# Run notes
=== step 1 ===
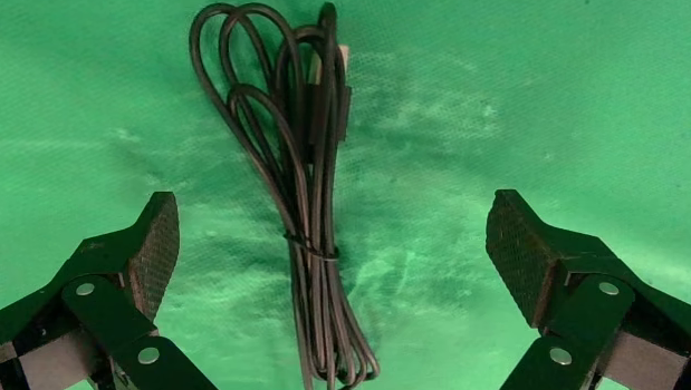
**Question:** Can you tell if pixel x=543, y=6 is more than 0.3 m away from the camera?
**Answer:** No

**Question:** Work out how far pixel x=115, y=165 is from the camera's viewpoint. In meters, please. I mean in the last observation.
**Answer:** 0.155

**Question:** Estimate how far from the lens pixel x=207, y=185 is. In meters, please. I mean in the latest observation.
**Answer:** 0.164

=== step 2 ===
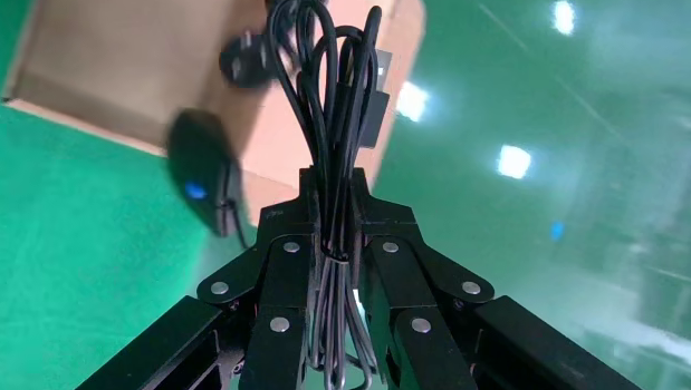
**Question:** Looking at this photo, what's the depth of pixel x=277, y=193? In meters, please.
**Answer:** 0.499

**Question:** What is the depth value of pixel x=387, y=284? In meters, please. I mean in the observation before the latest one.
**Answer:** 0.195

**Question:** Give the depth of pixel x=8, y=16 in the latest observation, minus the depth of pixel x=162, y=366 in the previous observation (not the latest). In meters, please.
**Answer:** 0.251

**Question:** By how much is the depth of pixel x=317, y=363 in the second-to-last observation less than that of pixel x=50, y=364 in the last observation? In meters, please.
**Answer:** 0.209

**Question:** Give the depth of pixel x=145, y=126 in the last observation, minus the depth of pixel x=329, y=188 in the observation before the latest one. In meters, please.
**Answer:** 0.250

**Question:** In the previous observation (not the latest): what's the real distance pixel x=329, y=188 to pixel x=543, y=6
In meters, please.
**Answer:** 0.091

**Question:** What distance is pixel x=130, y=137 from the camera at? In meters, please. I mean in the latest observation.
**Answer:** 0.403

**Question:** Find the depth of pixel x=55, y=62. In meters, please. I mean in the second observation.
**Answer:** 0.355

